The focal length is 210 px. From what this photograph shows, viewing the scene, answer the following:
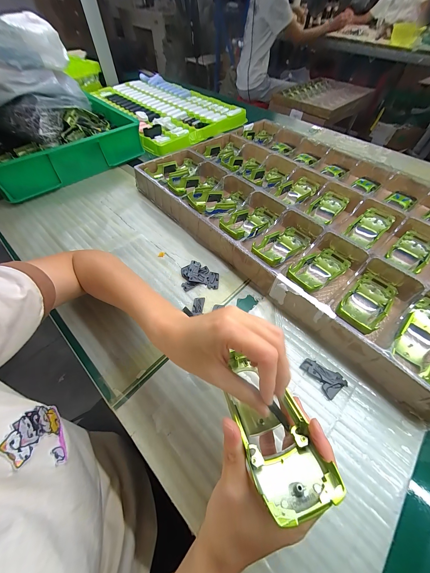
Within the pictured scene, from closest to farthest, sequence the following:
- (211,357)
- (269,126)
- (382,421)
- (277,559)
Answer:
(211,357) → (277,559) → (382,421) → (269,126)

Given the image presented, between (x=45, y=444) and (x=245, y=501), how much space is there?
0.186 meters

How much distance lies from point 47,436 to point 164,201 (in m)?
0.404

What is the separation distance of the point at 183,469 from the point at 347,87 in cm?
229.9

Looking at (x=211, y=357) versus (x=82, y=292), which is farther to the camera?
(x=82, y=292)

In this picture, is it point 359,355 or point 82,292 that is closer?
point 359,355

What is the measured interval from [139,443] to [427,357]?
14.90 inches

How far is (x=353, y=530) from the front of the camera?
7.62 inches

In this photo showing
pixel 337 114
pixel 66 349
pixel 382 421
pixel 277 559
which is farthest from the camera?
pixel 337 114

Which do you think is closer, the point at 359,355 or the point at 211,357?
the point at 211,357

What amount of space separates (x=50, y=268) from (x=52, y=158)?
0.332 meters

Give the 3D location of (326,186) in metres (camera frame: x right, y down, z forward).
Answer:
(0.240, -0.215, 0.446)

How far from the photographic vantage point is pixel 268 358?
15.0 centimetres

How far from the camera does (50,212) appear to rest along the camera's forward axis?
452 millimetres

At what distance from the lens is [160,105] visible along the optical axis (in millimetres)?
790

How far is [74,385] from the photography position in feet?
3.605

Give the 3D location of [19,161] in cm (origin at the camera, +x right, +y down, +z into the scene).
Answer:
(-40.0, -25.5, 42.2)

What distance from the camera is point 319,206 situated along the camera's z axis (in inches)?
17.71

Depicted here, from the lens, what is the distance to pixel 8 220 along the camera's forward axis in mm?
433

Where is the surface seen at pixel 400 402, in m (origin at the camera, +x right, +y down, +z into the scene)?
(0.220, 0.138, 0.245)

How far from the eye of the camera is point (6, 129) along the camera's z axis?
19.84 inches

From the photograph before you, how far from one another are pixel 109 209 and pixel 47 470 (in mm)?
446

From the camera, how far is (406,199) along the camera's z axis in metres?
0.427
